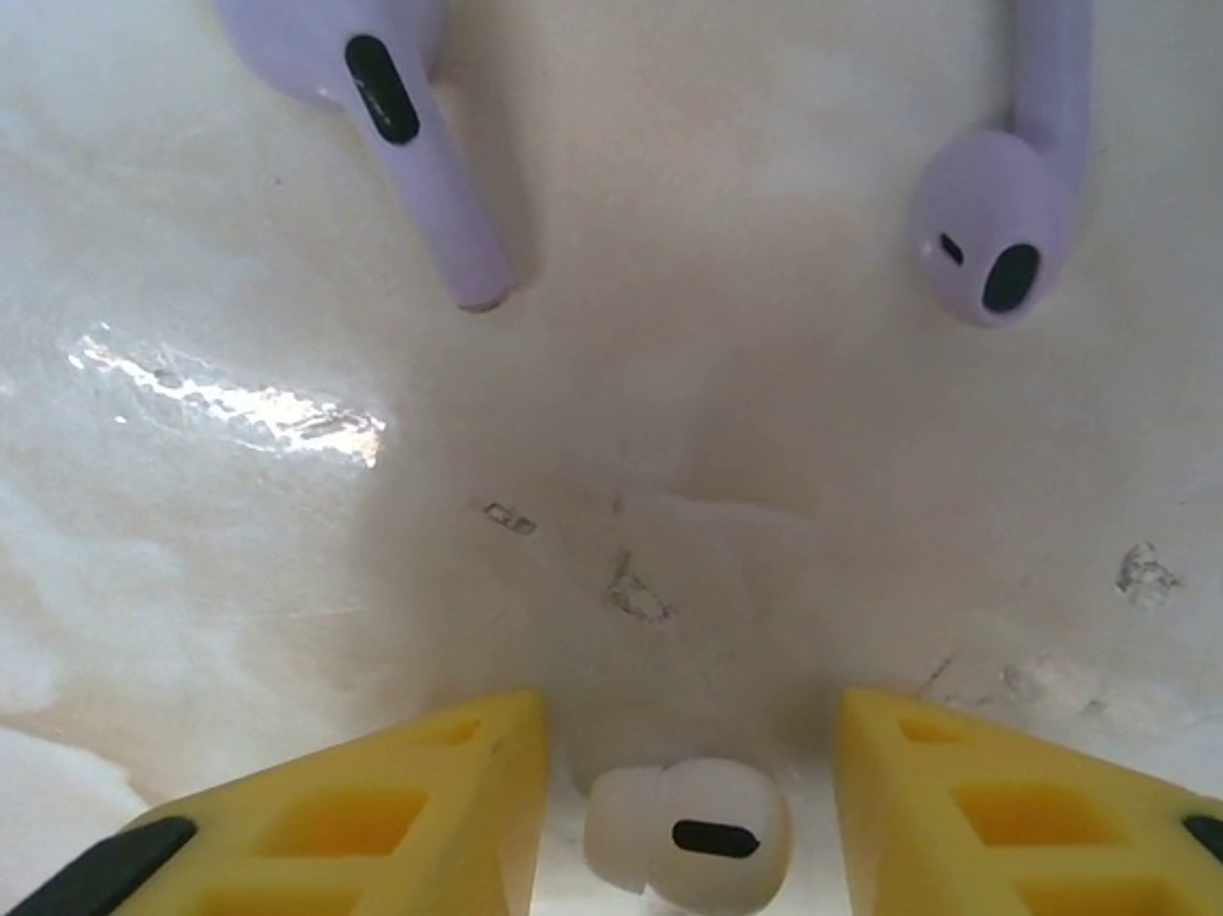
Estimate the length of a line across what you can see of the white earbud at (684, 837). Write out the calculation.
True size ~ 2.1 cm
Endpoints: (584, 837), (790, 837)
Apparent size = 790 - 584 = 206 px
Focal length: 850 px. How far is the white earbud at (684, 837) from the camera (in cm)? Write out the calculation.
Depth = focal length * true size / apparent size = 850 * 2.1 / 206 = 8.7 cm
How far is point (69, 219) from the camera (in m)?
0.075
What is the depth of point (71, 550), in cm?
8.4
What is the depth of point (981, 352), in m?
0.083
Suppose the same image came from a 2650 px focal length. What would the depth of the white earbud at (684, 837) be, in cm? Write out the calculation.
Depth = focal length * true size / apparent size = 2650 * 2.1 / 206 = 27.0 cm
